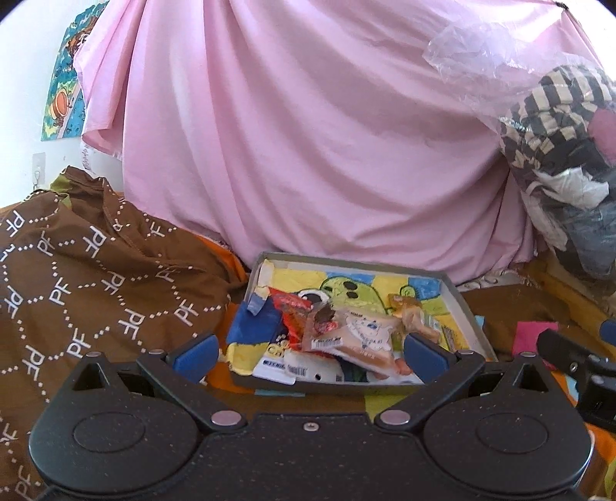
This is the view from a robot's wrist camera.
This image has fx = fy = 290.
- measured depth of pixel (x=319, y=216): 0.476 m
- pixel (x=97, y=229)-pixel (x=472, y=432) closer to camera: Pixel (x=472, y=432)
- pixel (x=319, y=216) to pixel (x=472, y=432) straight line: 0.443 m
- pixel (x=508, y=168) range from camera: 0.508 m
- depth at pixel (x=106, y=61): 0.334 m
